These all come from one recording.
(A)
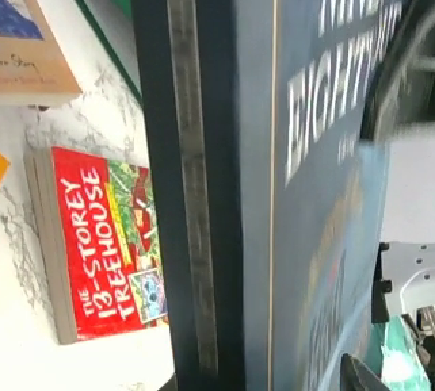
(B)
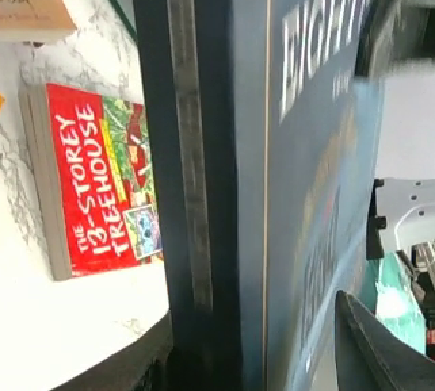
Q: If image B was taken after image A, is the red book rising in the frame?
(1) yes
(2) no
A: 1
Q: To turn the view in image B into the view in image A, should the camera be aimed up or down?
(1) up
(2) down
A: 1
